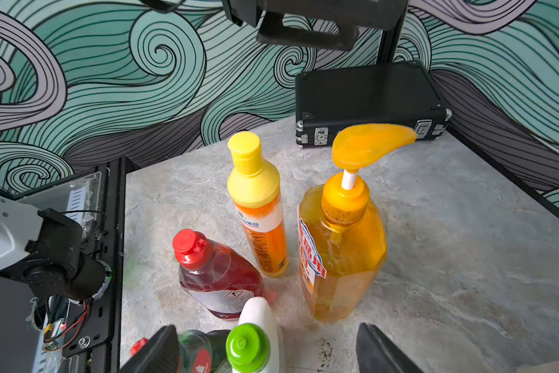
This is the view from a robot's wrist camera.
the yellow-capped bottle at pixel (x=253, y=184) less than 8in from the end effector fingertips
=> yes
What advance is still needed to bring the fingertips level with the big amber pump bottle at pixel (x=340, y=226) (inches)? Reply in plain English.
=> Only counting the approach direction, the big amber pump bottle at pixel (x=340, y=226) is forward of the fingertip plane by 3.8in.
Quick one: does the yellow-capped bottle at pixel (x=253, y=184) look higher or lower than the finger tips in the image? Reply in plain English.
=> The yellow-capped bottle at pixel (x=253, y=184) is higher in the image.
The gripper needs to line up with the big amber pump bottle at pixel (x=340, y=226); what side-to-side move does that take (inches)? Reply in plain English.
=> Centering the tool tip on the big amber pump bottle at pixel (x=340, y=226) calls for a sideways translation of 2.4in to the right.
